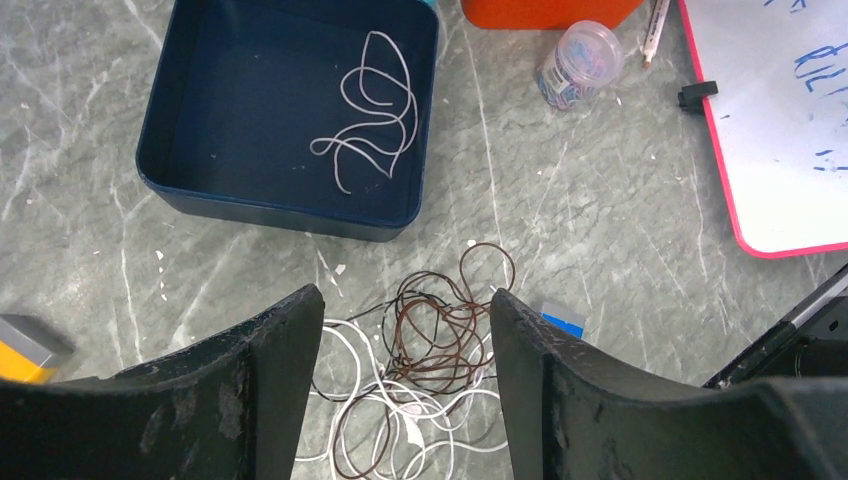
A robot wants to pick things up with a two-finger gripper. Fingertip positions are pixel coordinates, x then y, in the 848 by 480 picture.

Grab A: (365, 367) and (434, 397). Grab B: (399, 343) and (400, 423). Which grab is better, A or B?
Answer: B

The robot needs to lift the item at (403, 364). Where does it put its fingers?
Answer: [[380, 417], [420, 350]]

